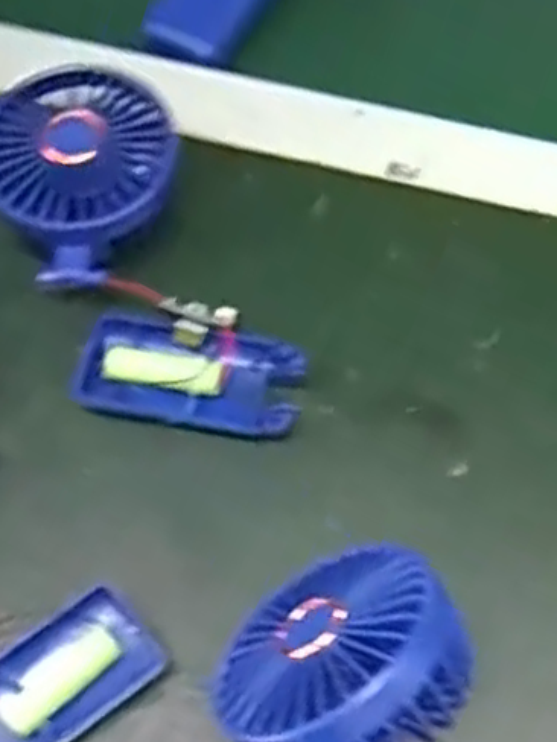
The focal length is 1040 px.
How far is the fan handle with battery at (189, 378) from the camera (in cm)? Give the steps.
Endpoints: (75, 370), (297, 409)
Physical size: about 9.7 cm
Size in pixels = sqrt((297 - 75)^2 + (409 - 370)^2) = 225 px
Depth = focal length * physical size / size in pixels = 1040 * 9.7 / 225 = 44.8 cm
